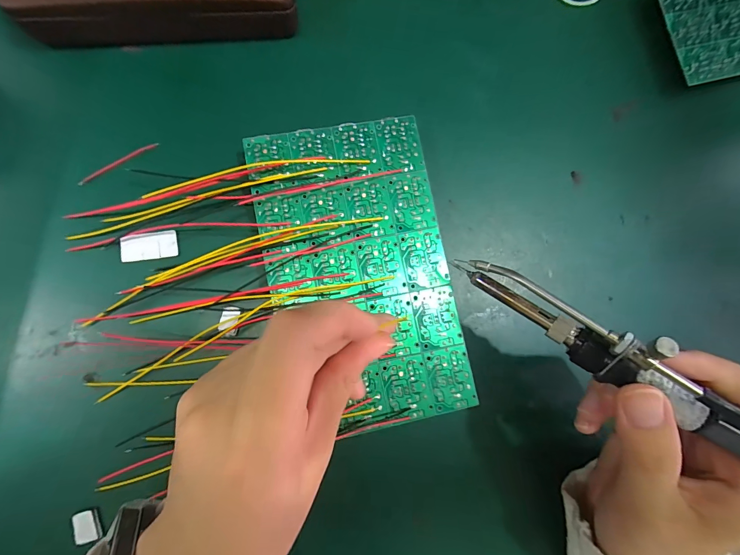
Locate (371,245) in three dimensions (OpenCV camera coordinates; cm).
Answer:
(0.1, -1.8, 19.5)

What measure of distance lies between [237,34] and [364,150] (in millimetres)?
104

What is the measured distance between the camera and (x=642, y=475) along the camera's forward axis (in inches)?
5.25

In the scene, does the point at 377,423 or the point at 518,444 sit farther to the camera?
the point at 518,444

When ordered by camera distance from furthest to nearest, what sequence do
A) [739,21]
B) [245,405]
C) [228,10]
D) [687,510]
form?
1. [739,21]
2. [228,10]
3. [687,510]
4. [245,405]

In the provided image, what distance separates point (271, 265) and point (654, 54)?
291 millimetres

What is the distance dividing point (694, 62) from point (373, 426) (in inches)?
12.44

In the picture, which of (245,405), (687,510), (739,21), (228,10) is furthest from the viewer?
(739,21)

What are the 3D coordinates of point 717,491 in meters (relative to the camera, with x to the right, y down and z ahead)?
(0.139, 0.086, 0.135)

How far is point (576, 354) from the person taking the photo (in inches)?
5.94

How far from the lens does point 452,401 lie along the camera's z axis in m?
0.19

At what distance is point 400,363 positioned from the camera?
190mm

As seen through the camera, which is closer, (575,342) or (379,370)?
(575,342)

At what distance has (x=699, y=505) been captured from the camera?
5.40 inches

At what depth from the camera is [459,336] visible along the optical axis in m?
0.20

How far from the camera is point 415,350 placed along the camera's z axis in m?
0.19

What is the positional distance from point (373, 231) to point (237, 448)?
0.432ft

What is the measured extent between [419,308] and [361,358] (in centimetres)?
6.9

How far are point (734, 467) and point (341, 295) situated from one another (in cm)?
18.2

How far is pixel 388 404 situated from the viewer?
0.19 metres

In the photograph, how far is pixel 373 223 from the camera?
7.75 inches

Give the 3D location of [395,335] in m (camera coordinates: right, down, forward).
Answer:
(0.014, 0.033, 0.191)
